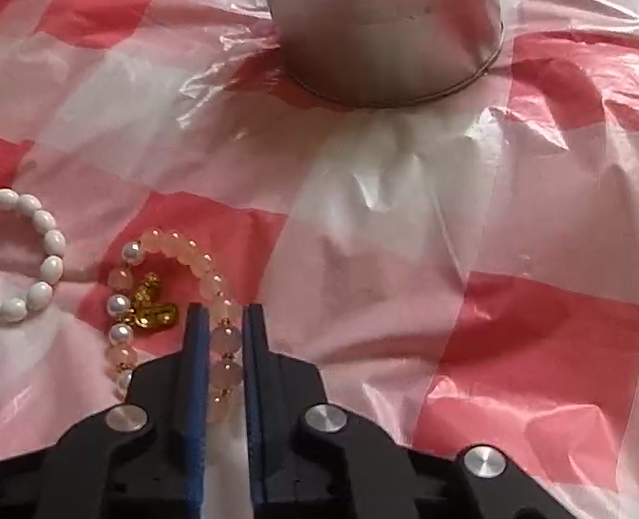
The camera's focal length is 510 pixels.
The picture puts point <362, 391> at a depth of 12.8 cm.
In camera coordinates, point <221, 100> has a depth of 18.9 cm.
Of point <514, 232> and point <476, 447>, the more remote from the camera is point <514, 232>.
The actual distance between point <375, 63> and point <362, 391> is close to 10.7 cm.
